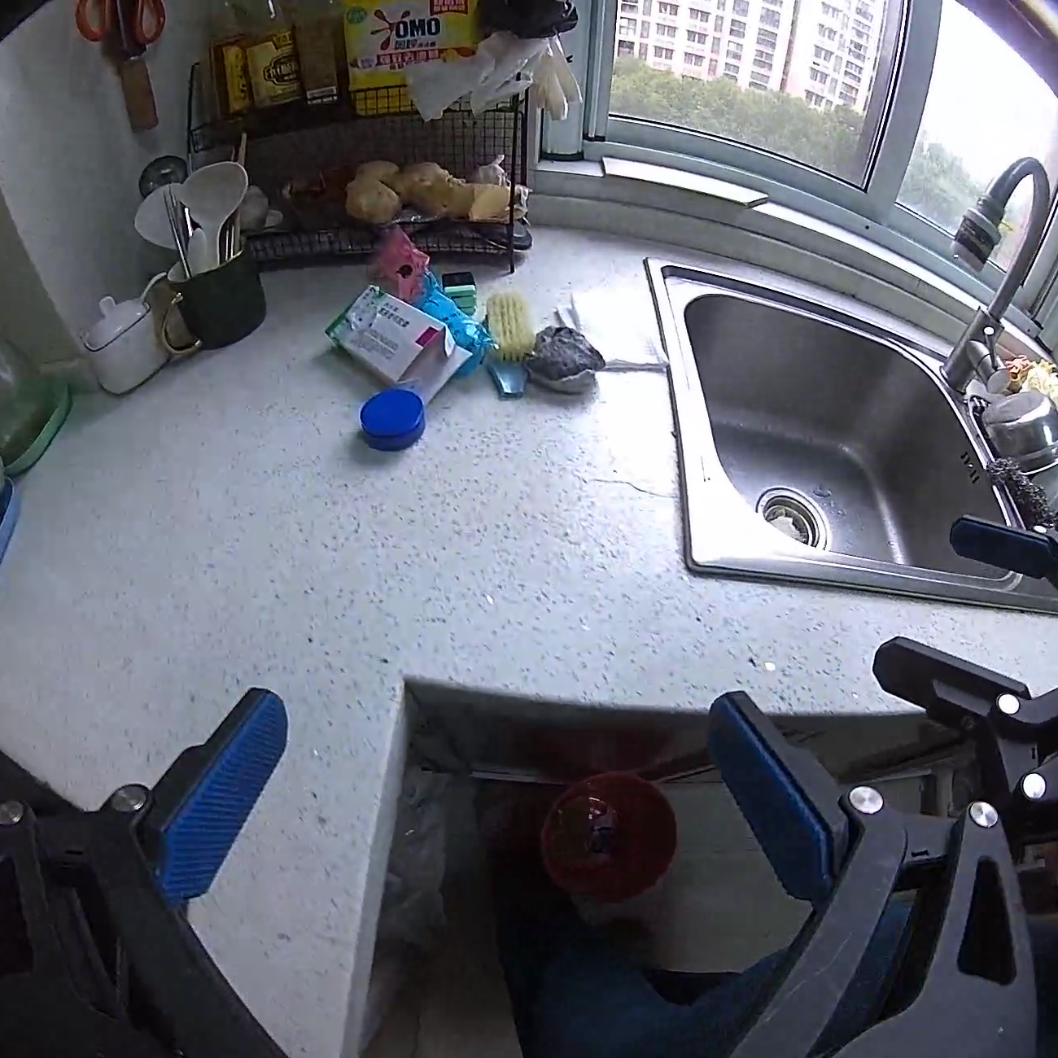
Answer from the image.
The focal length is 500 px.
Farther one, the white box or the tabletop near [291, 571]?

The white box

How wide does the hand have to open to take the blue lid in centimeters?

About 4.5 cm

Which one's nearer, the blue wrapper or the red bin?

The blue wrapper

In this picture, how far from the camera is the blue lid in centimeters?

About 33.0 cm

